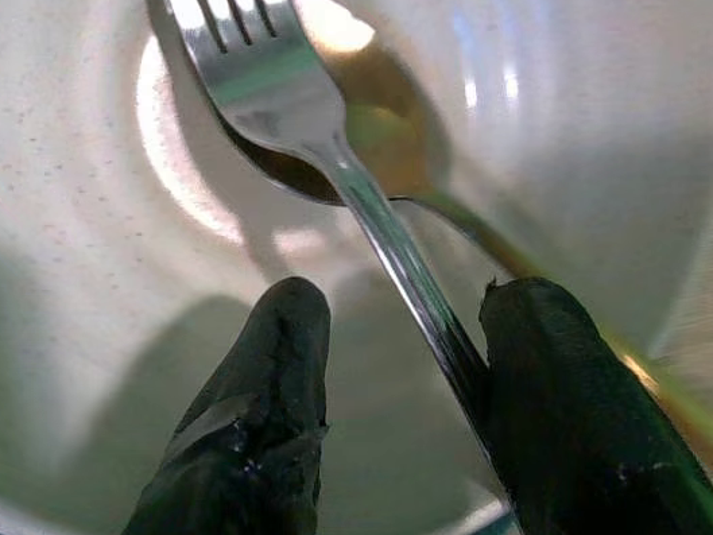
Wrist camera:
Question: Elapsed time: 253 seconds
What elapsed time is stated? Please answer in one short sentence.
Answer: The stated elapsed time is 253 seconds.

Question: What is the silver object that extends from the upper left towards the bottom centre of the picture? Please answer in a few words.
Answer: A metal fork.

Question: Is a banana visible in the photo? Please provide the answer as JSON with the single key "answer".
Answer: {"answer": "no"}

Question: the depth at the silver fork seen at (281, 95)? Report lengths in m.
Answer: It's about 0.122 metres away.

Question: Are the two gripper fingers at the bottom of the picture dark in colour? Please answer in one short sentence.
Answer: Yes, both gripper fingers are dark in colour.

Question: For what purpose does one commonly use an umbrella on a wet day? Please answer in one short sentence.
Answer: An umbrella is commonly used to keep oneself dry in the rain.

